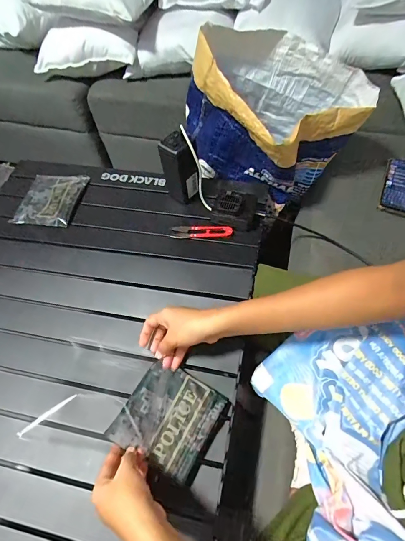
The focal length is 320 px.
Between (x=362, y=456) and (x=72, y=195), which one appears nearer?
(x=362, y=456)

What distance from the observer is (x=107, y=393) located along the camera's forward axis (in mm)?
485

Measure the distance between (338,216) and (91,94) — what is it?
0.842m

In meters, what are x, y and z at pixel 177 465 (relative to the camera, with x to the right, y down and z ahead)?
(-0.032, 0.248, 0.413)

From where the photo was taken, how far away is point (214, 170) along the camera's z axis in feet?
2.312

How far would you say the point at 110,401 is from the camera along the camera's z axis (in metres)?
0.477

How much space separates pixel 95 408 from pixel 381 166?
753 mm

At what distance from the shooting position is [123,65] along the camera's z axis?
922mm

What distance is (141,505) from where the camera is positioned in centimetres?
31.2

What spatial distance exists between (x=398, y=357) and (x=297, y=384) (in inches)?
5.49

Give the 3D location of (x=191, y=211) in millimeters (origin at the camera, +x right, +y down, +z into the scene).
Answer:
(-22, -122, 672)

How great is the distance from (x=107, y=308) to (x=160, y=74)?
76.4cm

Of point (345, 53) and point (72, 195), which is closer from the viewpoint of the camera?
point (72, 195)

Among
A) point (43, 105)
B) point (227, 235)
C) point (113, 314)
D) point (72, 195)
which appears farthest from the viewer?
point (43, 105)

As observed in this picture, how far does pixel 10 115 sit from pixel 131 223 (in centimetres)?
91.5

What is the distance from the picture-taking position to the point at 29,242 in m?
0.639

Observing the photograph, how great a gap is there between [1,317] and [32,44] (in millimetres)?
993

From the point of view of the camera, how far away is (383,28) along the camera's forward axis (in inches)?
32.83

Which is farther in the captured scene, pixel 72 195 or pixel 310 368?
pixel 72 195

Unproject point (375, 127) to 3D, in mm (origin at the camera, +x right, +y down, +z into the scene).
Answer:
(440, -362, 823)

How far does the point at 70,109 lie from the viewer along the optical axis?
1.095m

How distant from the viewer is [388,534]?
35.4 cm

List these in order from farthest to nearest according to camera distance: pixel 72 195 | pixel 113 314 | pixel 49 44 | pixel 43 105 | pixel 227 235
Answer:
1. pixel 43 105
2. pixel 49 44
3. pixel 72 195
4. pixel 227 235
5. pixel 113 314
